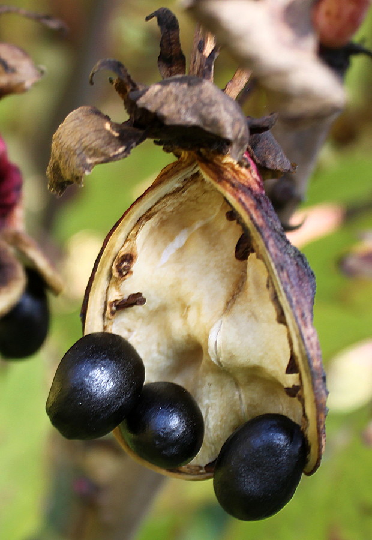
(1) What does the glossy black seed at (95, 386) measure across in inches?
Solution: 0.4
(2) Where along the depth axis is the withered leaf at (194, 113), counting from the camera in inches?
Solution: 3.7
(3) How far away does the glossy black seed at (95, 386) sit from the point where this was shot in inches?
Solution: 4.1
